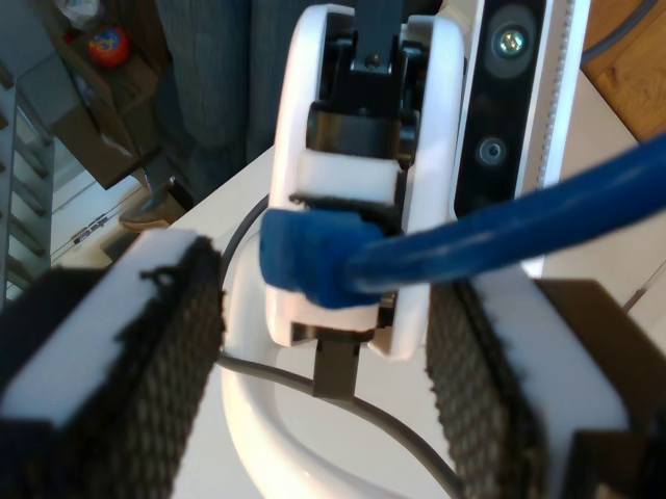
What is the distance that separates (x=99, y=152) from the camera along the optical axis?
3.246m

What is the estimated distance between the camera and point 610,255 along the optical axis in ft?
4.398

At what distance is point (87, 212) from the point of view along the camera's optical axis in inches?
146.57

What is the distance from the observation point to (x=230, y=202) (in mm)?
1309

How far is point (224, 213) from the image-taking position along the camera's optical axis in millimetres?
1300

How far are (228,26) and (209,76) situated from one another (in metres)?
0.130

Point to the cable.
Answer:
(500,234)

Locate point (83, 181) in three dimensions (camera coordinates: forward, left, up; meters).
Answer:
(3.704, 1.490, 0.383)

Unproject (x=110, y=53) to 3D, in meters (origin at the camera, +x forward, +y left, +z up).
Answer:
(2.774, 0.998, 0.843)

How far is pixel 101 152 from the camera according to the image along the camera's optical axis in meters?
3.245

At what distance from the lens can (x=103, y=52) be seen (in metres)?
2.771

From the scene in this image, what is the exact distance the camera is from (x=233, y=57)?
1137 mm
